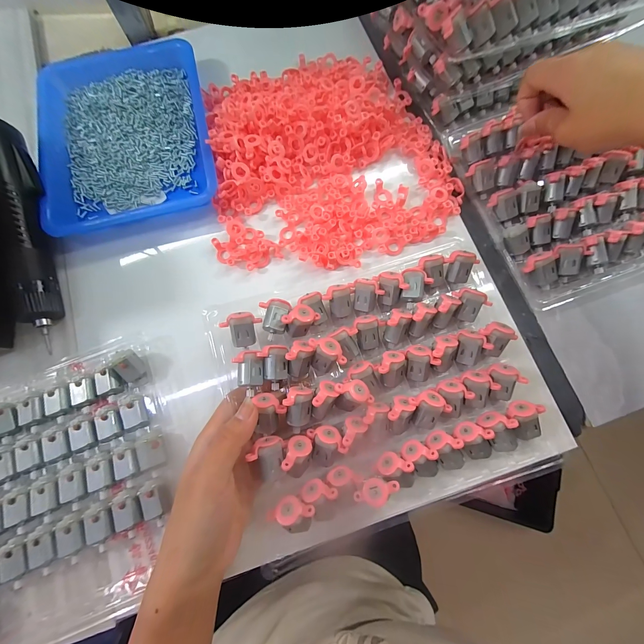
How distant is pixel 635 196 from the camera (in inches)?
10.37

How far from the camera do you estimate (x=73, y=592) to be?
0.719 ft

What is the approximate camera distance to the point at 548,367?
25.1 cm

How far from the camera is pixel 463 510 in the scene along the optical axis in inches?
39.05

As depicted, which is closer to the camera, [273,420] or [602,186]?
[273,420]

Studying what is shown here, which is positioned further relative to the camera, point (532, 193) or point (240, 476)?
point (532, 193)

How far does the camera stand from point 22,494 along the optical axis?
223 mm

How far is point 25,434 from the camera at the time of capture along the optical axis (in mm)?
235

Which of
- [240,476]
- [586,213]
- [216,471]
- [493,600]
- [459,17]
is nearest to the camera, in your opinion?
[216,471]

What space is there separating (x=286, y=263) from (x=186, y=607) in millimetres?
264

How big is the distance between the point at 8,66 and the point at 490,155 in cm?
60.8

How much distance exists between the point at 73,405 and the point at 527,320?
1.366ft

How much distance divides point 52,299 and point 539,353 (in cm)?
45.8

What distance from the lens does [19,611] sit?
21.7cm

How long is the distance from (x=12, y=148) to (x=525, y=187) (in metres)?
0.503

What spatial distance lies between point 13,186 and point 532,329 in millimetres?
508

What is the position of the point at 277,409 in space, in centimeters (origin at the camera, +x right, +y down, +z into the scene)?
(-3.4, 6.6, 21.0)

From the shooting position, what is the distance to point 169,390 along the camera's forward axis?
0.252m

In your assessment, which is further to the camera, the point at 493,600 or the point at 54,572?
the point at 493,600

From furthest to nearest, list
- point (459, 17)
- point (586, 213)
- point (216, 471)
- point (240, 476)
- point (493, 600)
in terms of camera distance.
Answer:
point (493, 600) → point (586, 213) → point (459, 17) → point (240, 476) → point (216, 471)

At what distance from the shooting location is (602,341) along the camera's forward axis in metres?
0.260

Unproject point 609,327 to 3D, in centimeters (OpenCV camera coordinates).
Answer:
(27.2, 0.5, 26.1)

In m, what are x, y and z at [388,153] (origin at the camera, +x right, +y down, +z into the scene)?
(0.073, -0.184, 0.303)
